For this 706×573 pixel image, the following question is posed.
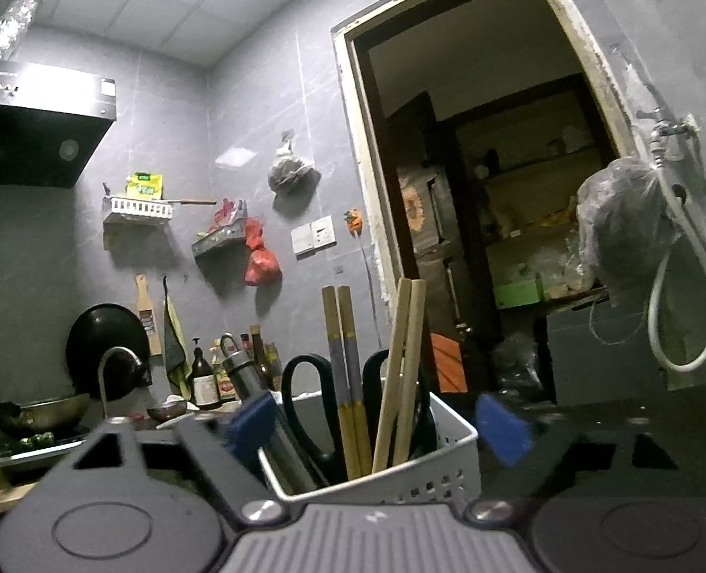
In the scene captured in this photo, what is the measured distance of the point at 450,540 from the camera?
45mm

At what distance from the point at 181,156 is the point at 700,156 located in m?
1.739

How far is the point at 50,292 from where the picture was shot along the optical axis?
97.6cm

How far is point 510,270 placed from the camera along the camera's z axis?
209.7 cm

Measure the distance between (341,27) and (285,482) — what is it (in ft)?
4.744

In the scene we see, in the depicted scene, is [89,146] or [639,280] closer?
[639,280]

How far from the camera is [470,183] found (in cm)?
214.0

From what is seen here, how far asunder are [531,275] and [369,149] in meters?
1.327

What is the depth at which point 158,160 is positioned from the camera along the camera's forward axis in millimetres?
1397

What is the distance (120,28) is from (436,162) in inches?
64.63

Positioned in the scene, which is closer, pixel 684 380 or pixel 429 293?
pixel 684 380

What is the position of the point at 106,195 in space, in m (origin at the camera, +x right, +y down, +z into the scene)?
(-0.864, -0.323, 1.148)

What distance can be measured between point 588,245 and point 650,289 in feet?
0.551

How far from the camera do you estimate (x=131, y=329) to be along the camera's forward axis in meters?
1.140

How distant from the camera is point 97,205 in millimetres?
1163

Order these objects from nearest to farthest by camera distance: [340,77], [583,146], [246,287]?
[340,77]
[246,287]
[583,146]

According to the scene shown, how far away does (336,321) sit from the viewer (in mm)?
219

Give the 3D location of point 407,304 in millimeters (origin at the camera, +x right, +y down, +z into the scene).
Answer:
(30, 10, 215)

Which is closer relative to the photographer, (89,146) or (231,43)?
(89,146)

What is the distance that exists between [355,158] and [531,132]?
1.390m

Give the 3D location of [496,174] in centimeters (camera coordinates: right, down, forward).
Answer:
(82.2, -65.3, 209.5)

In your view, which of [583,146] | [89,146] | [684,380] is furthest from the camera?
[583,146]

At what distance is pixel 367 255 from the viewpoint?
1.151m
